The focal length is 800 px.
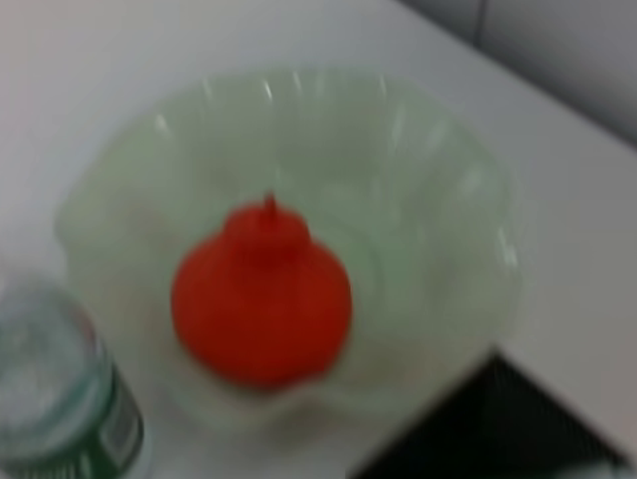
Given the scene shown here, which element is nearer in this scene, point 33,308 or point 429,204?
point 33,308

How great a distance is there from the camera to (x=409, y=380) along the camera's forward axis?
0.37m

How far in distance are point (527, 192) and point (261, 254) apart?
0.599 ft

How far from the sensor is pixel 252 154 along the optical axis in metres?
0.45

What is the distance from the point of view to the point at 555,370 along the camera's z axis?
388 mm

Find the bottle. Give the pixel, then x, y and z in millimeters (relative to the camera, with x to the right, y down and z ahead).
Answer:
[24,386], at (-99, 50, 275)

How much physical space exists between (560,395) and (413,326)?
0.08 meters

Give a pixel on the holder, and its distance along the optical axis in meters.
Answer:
(499, 474), 0.246 meters

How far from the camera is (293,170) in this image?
1.493 feet

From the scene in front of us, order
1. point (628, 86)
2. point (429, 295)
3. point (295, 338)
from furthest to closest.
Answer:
point (628, 86), point (429, 295), point (295, 338)

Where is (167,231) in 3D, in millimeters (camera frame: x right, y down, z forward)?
(-78, -4, 420)

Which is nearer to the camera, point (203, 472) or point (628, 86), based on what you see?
point (203, 472)

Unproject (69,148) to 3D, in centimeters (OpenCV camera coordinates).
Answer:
(-15.0, -5.5, 49.6)

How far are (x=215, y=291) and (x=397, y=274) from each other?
0.11m

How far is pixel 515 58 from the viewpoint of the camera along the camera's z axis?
535 mm

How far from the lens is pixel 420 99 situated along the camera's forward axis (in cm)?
43.1

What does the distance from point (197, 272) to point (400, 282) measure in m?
0.11

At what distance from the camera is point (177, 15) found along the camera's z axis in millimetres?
572

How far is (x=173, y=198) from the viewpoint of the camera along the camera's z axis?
42.6 centimetres
